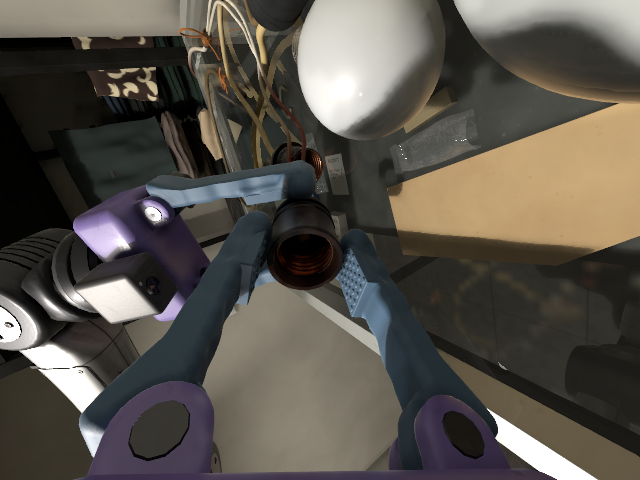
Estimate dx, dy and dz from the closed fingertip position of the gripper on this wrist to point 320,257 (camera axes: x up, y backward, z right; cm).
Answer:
(-0.7, -0.7, 0.9)

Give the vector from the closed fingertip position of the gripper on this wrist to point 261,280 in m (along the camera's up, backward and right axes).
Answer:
(-0.026, -0.041, -0.033)

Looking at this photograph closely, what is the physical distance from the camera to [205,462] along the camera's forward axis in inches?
1.70

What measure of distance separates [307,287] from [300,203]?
45 mm

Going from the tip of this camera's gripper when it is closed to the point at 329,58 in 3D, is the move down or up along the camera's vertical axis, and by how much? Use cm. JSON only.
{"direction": "up", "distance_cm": 6.6}

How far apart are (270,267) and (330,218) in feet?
0.143

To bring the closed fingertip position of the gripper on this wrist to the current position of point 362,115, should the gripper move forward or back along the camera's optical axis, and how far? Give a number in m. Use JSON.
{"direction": "back", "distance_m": 0.039}

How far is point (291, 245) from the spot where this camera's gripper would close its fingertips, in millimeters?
14

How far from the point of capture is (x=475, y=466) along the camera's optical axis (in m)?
0.053

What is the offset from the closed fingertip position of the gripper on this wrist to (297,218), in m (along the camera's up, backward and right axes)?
(0.013, 0.013, -0.002)

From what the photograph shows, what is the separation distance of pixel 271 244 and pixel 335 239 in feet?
0.097

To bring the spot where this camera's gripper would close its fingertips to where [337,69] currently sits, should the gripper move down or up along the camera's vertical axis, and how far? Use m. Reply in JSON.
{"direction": "up", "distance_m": 0.062}

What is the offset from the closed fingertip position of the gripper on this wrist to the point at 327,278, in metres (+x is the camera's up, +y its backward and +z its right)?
(-0.017, 0.006, 0.012)

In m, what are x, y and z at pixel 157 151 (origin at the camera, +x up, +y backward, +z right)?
(0.238, -0.676, -0.436)

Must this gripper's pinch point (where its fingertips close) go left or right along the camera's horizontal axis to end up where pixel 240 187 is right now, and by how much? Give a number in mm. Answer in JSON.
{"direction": "left", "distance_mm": 35}

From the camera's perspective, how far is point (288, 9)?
0.494 feet

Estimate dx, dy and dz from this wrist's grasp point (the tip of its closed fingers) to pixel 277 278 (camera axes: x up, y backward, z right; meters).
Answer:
(-0.016, 0.011, -0.013)

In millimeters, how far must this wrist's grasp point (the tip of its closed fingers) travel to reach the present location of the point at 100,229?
111

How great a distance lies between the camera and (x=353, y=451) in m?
1.809

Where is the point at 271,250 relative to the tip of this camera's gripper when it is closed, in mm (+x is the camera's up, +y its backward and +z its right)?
(-2, 20, -14)
